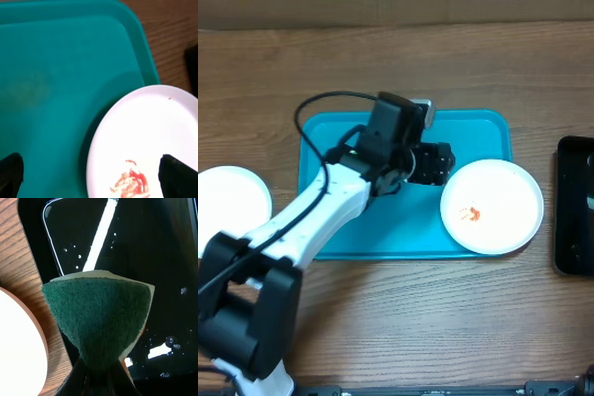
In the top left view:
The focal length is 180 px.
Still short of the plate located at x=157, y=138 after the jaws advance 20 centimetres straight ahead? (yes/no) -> No
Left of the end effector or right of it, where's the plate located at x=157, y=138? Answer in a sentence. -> To grasp the plate located at x=157, y=138, the jaws have to slide right.
